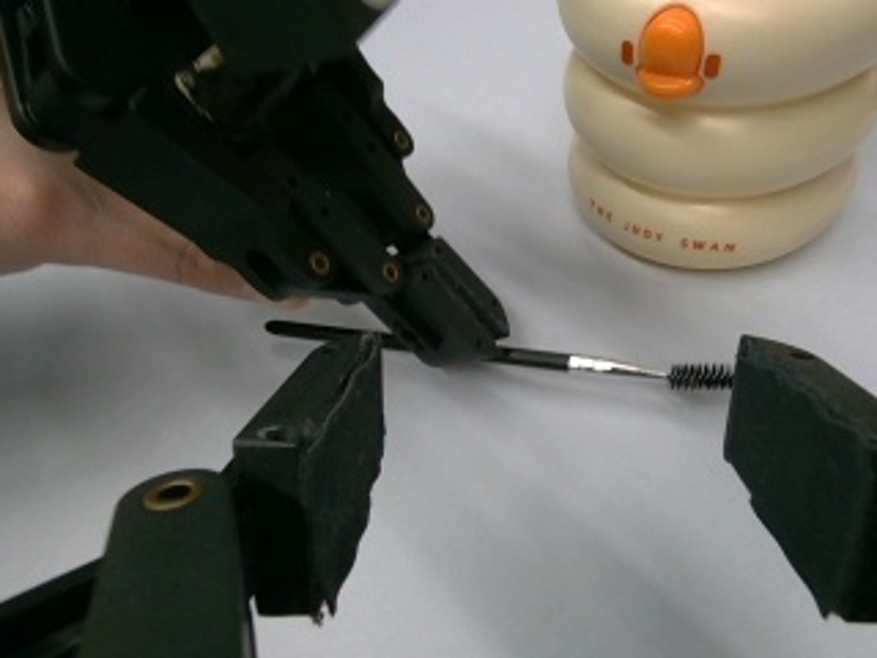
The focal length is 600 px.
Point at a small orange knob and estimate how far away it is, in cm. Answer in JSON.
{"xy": [670, 78], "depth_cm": 15.2}
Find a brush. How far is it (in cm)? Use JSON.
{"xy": [689, 376], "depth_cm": 18.4}
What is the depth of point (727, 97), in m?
0.15
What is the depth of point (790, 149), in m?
0.17
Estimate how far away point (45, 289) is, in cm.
26.8
